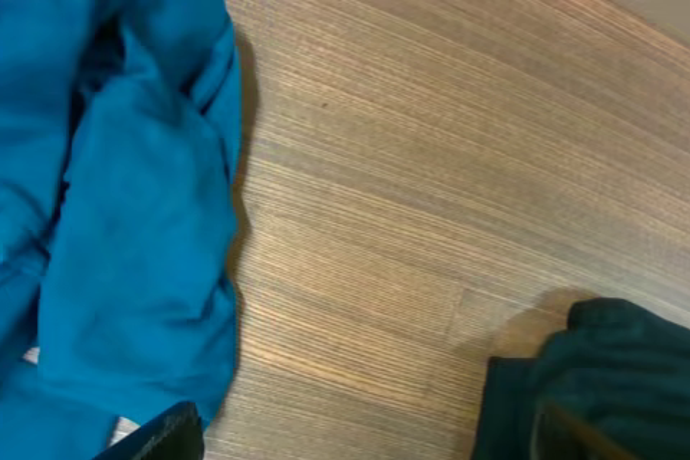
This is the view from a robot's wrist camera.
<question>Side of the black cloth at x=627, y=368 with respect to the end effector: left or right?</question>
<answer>right</answer>
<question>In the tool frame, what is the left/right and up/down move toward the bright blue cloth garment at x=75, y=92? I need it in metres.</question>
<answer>left 0.160 meters / up 0.043 meters</answer>
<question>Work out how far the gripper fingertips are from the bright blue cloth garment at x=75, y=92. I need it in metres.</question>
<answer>0.253 meters</answer>
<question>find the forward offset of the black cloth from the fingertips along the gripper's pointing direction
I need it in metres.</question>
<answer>0.199 meters</answer>
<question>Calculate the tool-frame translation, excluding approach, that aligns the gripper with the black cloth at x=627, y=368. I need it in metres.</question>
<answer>right 0.187 meters / down 0.149 meters</answer>
